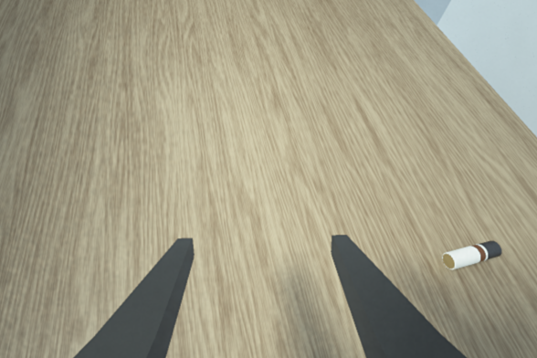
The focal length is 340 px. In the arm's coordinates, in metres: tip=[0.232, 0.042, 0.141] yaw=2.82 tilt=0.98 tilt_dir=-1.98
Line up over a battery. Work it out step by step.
Battery: pixel (471, 255)
Where the gripper would land if lowered straight down: (241, 312)
Gap right in the image ≈ 0.193 m
Gap up in the image ≈ 0.046 m
Image right, in the arm's axes = (cos(yaw), sin(yaw)) = (cos(2.82), sin(2.82)) = (-0.949, 0.316)
Image up, in the arm's axes = (-sin(yaw), cos(yaw)) = (-0.316, -0.949)
Move = gap right × image right + gap up × image up = 0.193 × (-0.949, 0.316) + 0.046 × (-0.316, -0.949) = (-0.198, 0.017) m
Goal = tip + move = (0.232, 0.042) + (-0.198, 0.017) = (0.034, 0.059) m
Length of the move = √((-0.198)² + 0.017²) = 0.199 m
Lined up already (within 0.02 m)? 0.199 ≥ 0.02, so no
